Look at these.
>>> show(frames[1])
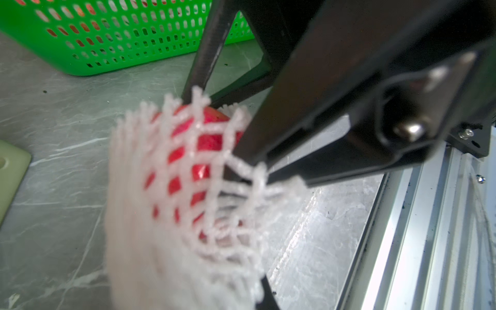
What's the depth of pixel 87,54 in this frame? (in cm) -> approximately 15.3 cm
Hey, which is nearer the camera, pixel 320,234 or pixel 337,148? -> pixel 337,148
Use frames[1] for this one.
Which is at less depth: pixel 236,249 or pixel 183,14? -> pixel 236,249
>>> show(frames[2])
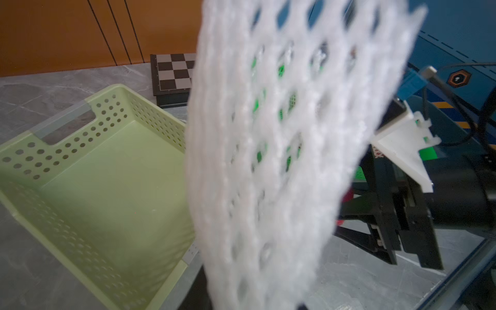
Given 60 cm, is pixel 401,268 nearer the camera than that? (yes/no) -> yes
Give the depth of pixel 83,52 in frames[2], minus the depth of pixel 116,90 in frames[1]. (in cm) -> 26.8 cm
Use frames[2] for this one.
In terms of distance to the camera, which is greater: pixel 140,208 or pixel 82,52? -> pixel 82,52
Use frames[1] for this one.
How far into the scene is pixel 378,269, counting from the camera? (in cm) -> approximately 15.7 cm
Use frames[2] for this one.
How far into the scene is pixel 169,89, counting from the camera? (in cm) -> approximately 40.1 cm
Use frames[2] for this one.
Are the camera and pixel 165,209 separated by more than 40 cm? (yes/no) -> no
